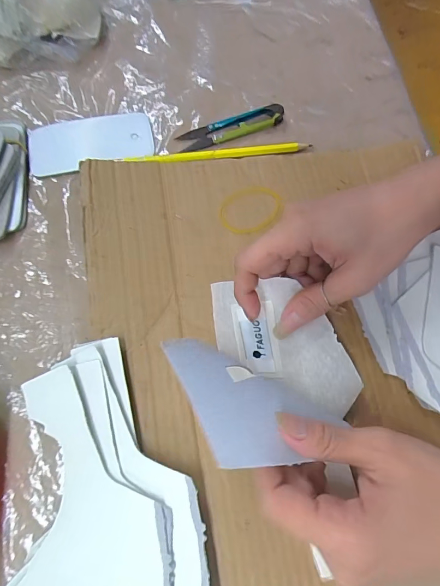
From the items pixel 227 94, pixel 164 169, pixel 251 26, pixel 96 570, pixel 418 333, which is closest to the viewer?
pixel 96 570

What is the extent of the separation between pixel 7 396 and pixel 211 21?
39.4 cm

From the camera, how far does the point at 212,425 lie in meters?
0.180

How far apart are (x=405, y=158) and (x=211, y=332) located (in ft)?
0.719

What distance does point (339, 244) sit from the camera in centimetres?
21.4

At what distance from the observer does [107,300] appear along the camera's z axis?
0.265 meters

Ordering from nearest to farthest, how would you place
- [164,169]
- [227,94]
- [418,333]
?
[418,333] → [164,169] → [227,94]

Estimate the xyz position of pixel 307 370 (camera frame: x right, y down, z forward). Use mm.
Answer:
(62, 55, 257)

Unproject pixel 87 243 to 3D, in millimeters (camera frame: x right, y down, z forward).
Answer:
(-100, -37, 275)

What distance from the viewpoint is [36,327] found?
0.266 metres

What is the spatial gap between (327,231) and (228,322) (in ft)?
0.306

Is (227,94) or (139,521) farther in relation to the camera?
(227,94)

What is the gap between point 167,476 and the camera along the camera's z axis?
0.221 meters

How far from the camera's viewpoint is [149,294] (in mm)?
270

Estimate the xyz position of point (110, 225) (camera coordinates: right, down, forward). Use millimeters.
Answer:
(-84, -51, 279)

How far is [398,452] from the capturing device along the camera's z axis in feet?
0.589

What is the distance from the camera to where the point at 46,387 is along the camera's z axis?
239 millimetres

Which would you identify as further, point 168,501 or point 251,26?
point 251,26

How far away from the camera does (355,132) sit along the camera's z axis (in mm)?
327

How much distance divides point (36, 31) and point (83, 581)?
16.70 inches

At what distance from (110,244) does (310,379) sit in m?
0.176

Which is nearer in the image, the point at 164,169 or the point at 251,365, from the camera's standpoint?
the point at 251,365

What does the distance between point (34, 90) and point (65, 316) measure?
0.217m
